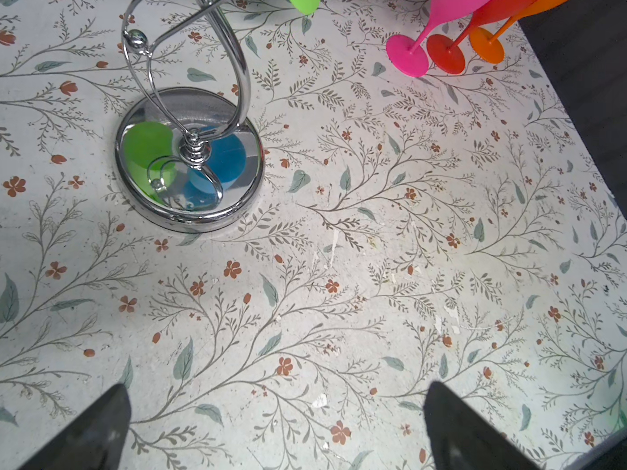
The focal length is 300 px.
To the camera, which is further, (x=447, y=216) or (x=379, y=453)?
(x=447, y=216)

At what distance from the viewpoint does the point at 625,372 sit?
1.472 feet

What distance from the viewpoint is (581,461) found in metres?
0.379

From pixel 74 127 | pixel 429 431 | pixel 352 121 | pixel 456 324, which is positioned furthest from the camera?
pixel 352 121

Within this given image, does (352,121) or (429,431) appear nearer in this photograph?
(429,431)

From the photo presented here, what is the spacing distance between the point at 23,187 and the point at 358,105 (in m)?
0.378

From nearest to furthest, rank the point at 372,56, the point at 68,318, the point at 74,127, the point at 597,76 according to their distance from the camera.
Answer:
1. the point at 68,318
2. the point at 74,127
3. the point at 372,56
4. the point at 597,76

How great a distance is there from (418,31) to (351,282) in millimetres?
421

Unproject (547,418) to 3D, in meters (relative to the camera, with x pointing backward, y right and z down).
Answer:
(-0.379, 0.259, 0.192)

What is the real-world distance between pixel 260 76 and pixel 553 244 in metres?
0.461

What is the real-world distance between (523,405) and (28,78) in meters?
0.607

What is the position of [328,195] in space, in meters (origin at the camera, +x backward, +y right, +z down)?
(-0.352, 0.015, -0.043)

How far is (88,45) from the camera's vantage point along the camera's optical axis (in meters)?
0.288

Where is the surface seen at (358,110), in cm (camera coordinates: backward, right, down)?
(-40.9, 5.8, -15.5)

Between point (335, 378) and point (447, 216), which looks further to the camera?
point (447, 216)

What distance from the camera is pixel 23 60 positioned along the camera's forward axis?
25.8 centimetres

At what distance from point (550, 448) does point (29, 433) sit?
49.5 centimetres

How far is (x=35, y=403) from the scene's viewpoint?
7.83 inches

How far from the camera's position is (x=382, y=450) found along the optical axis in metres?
0.293

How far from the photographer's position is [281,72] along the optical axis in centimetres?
37.8

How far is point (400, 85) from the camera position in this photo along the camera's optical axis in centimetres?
45.6

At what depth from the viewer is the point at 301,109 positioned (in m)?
0.374

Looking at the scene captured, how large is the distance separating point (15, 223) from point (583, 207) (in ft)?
2.410
